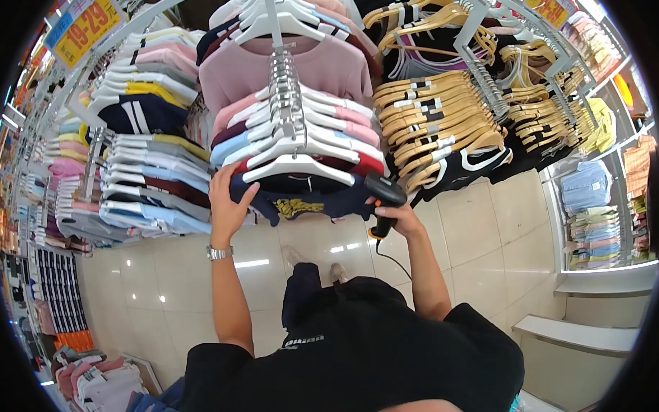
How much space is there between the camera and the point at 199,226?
54.6 cm

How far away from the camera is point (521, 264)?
1287mm

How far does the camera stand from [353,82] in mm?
484

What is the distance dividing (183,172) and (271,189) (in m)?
0.271

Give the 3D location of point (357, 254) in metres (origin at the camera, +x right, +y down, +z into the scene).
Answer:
(0.194, 0.338, 1.510)

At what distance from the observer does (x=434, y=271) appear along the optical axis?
452mm

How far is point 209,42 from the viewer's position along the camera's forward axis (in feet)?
1.205

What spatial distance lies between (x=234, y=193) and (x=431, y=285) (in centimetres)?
47.5

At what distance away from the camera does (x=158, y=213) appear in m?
0.454

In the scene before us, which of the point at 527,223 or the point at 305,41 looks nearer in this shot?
the point at 305,41

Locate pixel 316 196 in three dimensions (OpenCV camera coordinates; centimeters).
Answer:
(-3.7, -2.7, 63.0)

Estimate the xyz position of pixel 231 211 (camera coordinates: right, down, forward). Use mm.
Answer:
(-195, 12, 409)

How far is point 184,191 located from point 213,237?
233 millimetres

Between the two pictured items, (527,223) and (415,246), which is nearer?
(415,246)

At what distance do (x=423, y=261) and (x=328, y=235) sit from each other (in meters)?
0.937

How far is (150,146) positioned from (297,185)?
46.6cm

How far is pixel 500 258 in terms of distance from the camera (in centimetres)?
137.7

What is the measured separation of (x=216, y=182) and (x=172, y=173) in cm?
21.9

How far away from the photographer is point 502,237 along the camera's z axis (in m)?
1.388

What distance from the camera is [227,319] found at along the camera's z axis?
1.234 feet
